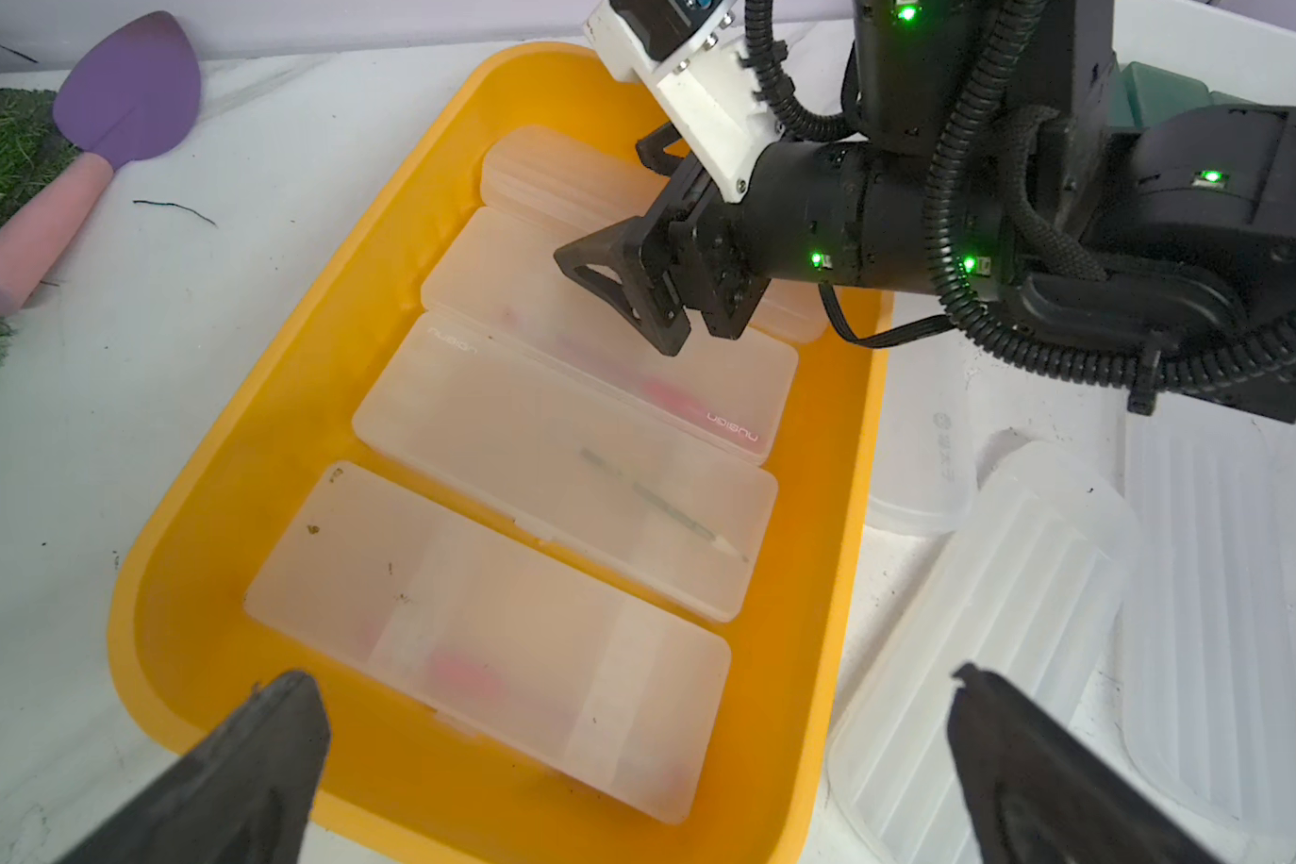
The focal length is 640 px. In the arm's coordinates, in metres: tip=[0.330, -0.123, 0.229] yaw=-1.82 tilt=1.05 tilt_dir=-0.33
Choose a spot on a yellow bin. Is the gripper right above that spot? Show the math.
Yellow bin: pixel (427, 790)
Where the gripper would land: (582, 756)
Gap right in the image ~ -0.053 m
Gap up in the image ~ -0.010 m
Image right, in the arm's axes = (cos(yaw), sin(yaw)) = (cos(-1.82), sin(-1.82)) = (-0.247, -0.969)
Image up, in the arm's axes = (-sin(yaw), cos(yaw)) = (0.969, -0.247)
Move = gap right * image right + gap up * image up = -0.053 * (-0.247, -0.969) + (-0.010) * (0.969, -0.247) = (0.003, 0.054) m
Target = tip + move = (0.330, -0.123) + (0.003, 0.054) = (0.333, -0.069) m
Distance to move = sqrt(0.003**2 + 0.054**2) = 0.054 m
Lined up (within 0.02 m)? 0.054 >= 0.02, so no
